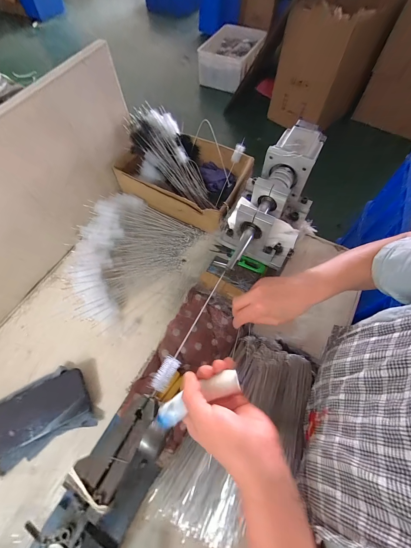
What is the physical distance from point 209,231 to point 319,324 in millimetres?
308

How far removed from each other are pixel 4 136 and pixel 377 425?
1.933ft

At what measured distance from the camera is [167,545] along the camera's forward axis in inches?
13.89

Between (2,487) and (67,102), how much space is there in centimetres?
63.3

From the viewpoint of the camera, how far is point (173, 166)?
0.57 m

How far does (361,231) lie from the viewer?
87.9 cm

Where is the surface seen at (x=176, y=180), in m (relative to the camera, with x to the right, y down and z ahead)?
(-0.068, -0.216, 0.562)

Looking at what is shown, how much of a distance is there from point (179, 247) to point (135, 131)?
27.6 centimetres

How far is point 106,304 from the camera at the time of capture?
0.47m

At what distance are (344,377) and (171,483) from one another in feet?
0.95

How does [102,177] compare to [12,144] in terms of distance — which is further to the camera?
[102,177]

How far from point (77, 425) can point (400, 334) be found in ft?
1.57

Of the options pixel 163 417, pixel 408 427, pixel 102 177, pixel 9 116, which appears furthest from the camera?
pixel 102 177

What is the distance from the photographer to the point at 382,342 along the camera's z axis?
0.846 ft

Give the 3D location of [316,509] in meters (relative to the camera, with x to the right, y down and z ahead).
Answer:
(0.107, 0.228, 0.235)

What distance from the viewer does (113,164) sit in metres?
0.56

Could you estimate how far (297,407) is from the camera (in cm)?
41.6

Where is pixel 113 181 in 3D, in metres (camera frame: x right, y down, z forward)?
(-0.219, -0.220, 0.576)

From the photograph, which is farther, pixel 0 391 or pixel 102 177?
pixel 102 177

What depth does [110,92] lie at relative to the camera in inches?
19.02

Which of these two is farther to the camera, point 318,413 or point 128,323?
point 128,323

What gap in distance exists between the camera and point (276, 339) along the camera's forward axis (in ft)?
1.53

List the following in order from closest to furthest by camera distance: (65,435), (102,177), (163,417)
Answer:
(163,417) → (65,435) → (102,177)
